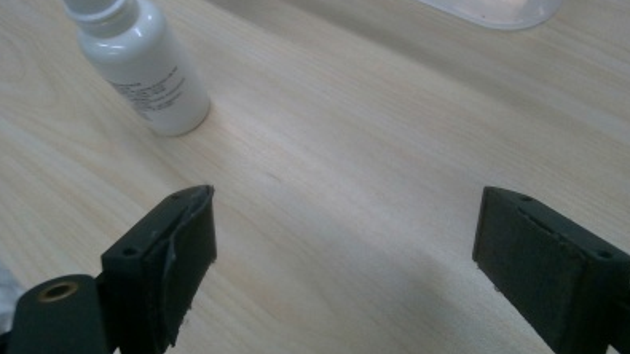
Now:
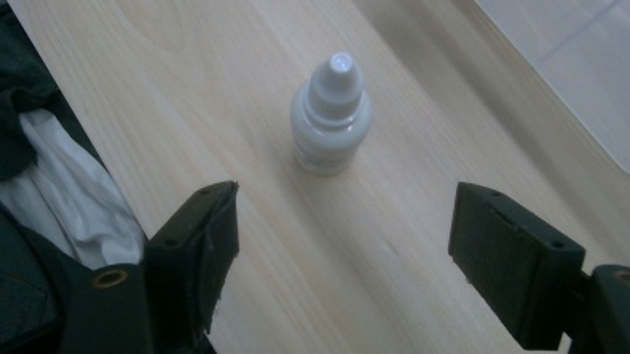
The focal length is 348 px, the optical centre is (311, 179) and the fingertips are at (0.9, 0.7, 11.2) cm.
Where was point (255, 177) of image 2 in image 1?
[113, 160]
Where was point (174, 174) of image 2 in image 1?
[26, 187]
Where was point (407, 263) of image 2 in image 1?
[295, 188]
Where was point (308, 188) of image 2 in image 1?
[170, 152]
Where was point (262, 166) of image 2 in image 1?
[119, 149]
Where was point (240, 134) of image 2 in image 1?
[91, 128]
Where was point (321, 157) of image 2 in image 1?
[130, 82]
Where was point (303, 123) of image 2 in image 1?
[84, 39]
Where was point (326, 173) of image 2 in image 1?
[181, 128]
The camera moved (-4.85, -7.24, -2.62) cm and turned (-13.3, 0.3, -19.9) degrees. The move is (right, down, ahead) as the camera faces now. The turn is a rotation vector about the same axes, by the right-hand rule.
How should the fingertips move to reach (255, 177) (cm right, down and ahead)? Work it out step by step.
In image 1: (113, 160)
Lens distortion: small
With the camera's turn undone = (113, 160) rotated by (13.3, -0.3, 19.9) degrees = (132, 5)
Parallax in y = 5 − 177 = -172 px
Pixels from centre = 5 − 179 = -174 px
Depth = (focal length × move down − pixels from centre × move ahead) / parallax = (348 × (-7.24) − (-174) × (-2.62)) / (-172) = (-2519.52 − 455.88) / (-172) = -2975.4 / (-172) = 17.3 cm
Right of the camera = (x − centre x) × depth / focal length = (255 − 311) × 17.3 / 348 = -2.8 cm
Down from the camera = (y − centre y) × depth / focal length = (177 − 179) × 17.3 / 348 = -0.1 cm
From the fingertips = (right, down, depth) − fingertips = (-2.8, -0.1, 17.3) − (0.9, 0.7, 11.2) = (-3.7, -0.8, 6.1) cm
Between the fingers? no
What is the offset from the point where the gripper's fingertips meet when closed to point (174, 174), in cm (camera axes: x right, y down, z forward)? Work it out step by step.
In image 1: (26, 187)
Lens distortion: small
With the camera's turn undone = (26, 187) rotated by (13.3, -0.3, 19.9) degrees = (36, 1)
Parallax in y = 1 − 174 = -173 px
Pixels from centre = 1 − 179 = -178 px
Depth = (focal length × move down − pixels from centre × move ahead) / parallax = (348 × (-7.24) − (-178) × (-2.62)) / (-173) = (-2519.52 − 466.36) / (-173) = -2985.88 / (-173) = 17.3 cm
Right of the camera = (x − centre x) × depth / focal length = (174 − 311) × 17.3 / 348 = -6.8 cm
Down from the camera = (y − centre y) × depth / focal length = (174 − 179) × 17.3 / 348 = -0.2 cm
From the fingertips = (right, down, depth) − fingertips = (-6.8, -0.2, 17.3) − (0.9, 0.7, 11.2) = (-7.7, -0.9, 6.1) cm
Between the fingers? no
